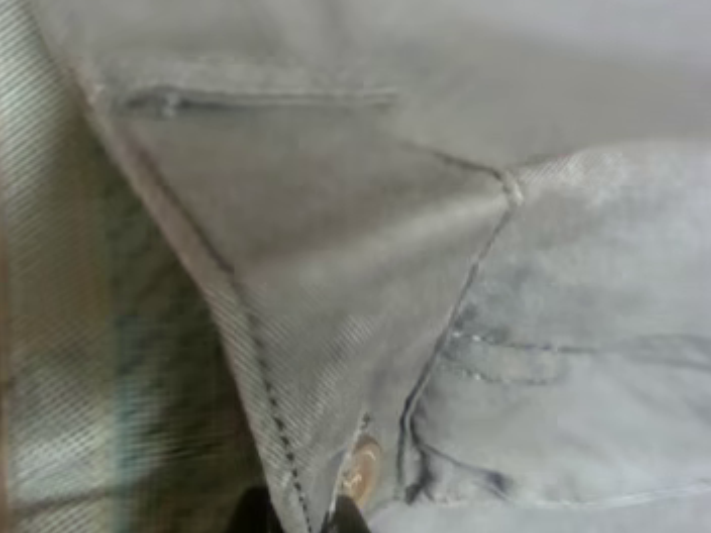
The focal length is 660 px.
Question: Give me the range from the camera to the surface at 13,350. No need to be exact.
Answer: ~13 cm

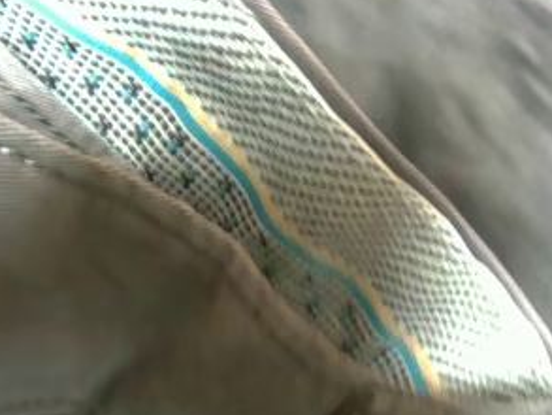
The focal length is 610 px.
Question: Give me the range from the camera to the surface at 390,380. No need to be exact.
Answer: ~12 cm

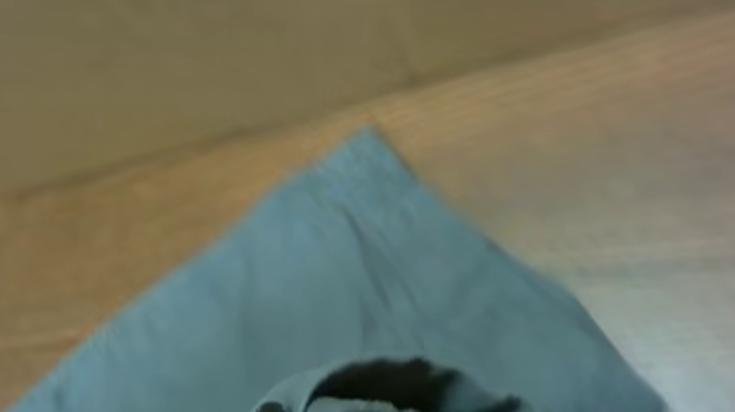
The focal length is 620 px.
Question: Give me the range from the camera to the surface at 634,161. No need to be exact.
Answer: ~39 cm

